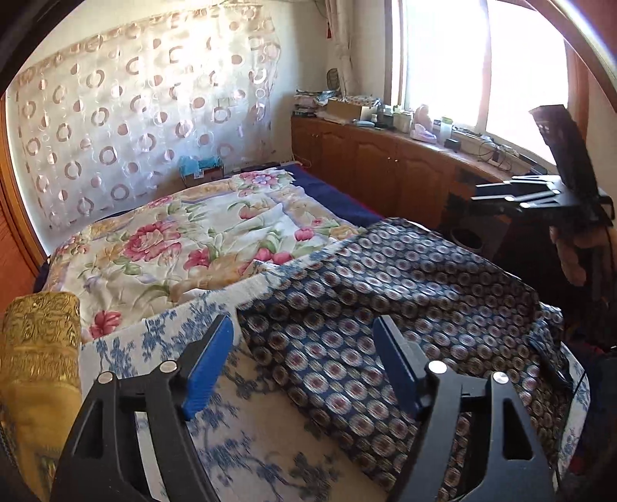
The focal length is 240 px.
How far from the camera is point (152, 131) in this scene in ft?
4.266

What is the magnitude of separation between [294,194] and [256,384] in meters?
0.980

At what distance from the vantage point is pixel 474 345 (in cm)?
17.1

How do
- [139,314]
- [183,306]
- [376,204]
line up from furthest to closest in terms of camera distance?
[376,204] → [139,314] → [183,306]

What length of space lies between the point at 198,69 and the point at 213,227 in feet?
4.562

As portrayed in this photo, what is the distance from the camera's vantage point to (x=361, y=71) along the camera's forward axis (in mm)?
1459

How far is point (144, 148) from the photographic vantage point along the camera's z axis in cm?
132.9

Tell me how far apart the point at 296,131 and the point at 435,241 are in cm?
197.5

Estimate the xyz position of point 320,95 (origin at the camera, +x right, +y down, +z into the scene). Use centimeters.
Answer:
(14.4, -130.9, 157.8)

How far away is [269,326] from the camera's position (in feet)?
0.631

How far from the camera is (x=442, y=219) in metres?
1.210

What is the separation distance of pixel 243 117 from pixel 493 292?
1.975 meters

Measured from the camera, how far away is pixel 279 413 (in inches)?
6.44

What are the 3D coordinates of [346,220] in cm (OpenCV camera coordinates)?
(16.9, -15.1, 90.1)

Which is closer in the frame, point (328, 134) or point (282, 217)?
point (282, 217)

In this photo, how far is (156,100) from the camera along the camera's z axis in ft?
3.885

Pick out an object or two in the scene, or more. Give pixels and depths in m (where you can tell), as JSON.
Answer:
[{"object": "gold bolster", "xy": [39, 347]}, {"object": "dark blue garment", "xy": [366, 278], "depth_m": 0.232}, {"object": "flowered quilt", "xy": [173, 239], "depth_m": 0.798}]

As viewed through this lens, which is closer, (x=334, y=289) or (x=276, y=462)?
(x=276, y=462)
